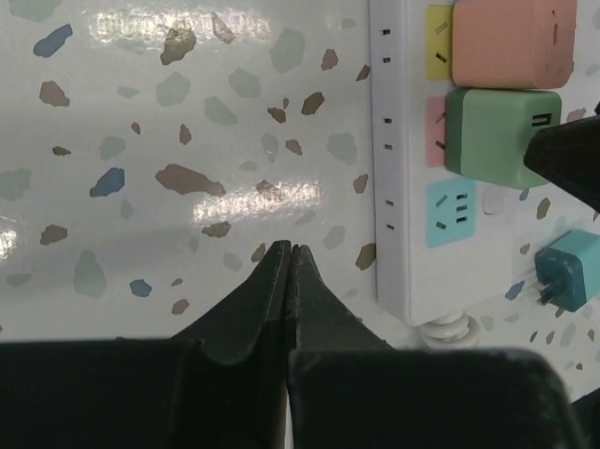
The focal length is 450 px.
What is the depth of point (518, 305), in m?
0.32
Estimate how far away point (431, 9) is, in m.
0.20
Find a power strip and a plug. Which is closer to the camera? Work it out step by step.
Power strip: pixel (437, 269), depth ≈ 23.2 cm
Plug: pixel (574, 269), depth ≈ 29.6 cm
Compare the depths: 23.2 < 29.6
Closer to the camera: power strip
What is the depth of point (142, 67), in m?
0.18
